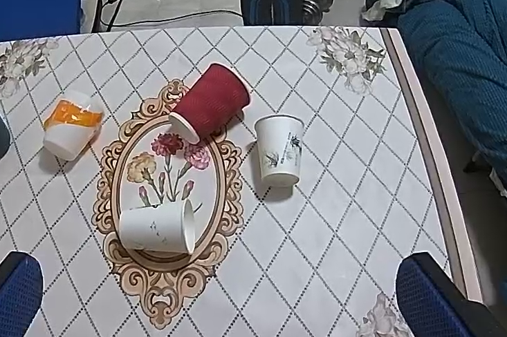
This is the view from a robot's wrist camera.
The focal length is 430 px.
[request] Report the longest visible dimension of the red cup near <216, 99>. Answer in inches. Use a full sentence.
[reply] The longest visible dimension of the red cup near <216, 99> is 4.7 inches.
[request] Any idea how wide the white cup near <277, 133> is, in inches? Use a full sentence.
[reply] The white cup near <277, 133> is approximately 2.4 inches in width.
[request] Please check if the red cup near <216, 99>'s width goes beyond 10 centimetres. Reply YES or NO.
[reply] NO
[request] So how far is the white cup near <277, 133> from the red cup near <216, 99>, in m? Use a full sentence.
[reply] Between the white cup near <277, 133> and the red cup near <216, 99>, the distance is 0.104 metres.
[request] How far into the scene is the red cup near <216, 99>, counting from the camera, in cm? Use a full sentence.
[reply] Measured from the camera, the red cup near <216, 99> is 61.9 centimetres away.
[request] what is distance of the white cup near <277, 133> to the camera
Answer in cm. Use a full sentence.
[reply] The camera is separated from the white cup near <277, 133> by 58.6 centimetres.
